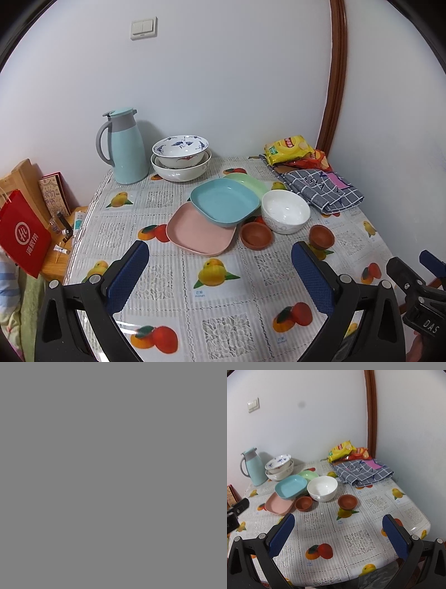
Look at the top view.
[INFO] front-most of the bigger white bowl at (179, 165), the spot at pixel (193, 240): spot at pixel (193, 240)
[INFO] farther target (the grey checked cloth at (325, 191), the table at (228, 334)): grey checked cloth
[INFO] the light blue thermos jug at (124, 147) depth value (inches): 17.2
[INFO] closer to viewer the pink plate at (200, 232) vs the spot at pixel (197, 114): pink plate at (200, 232)
